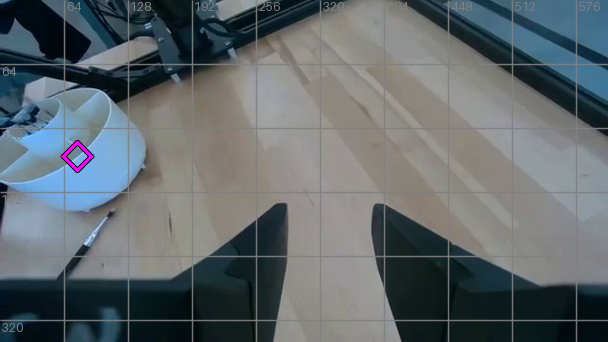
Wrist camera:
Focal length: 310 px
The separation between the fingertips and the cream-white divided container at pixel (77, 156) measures 38.0 cm.
